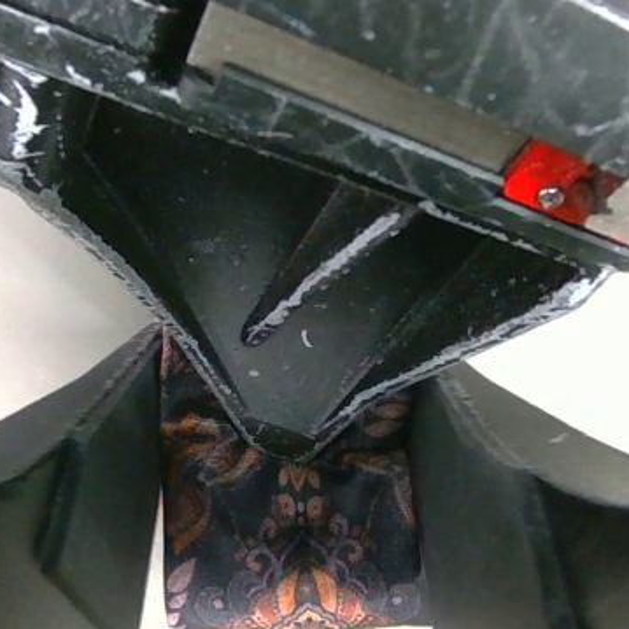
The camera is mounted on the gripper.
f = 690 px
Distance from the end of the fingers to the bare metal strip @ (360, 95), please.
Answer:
Roughly 10.0 cm
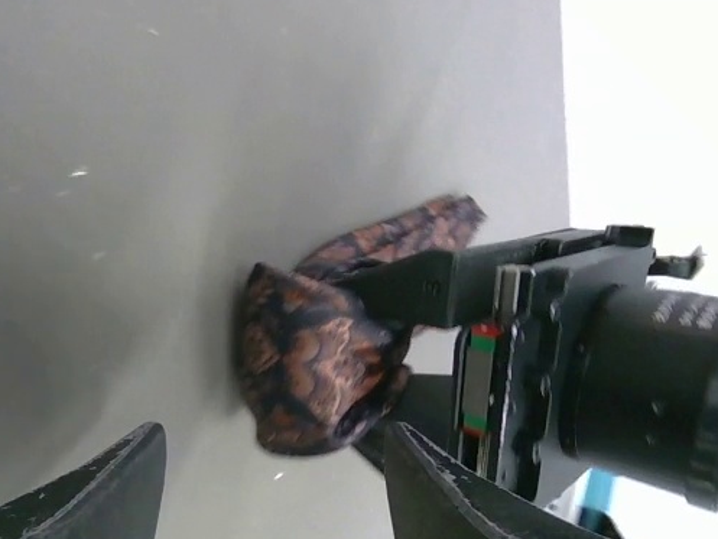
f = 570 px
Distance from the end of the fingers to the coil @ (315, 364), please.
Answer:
Roughly 2.9 cm
